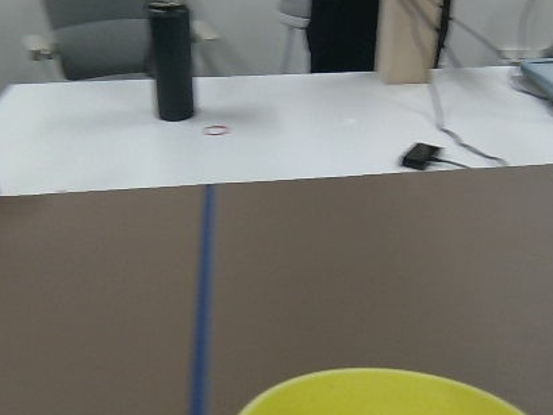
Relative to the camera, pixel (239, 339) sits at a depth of 44 centimetres.
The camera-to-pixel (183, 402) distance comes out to 40 centimetres.
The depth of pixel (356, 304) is 47 centimetres.
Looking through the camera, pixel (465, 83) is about 107 centimetres away.
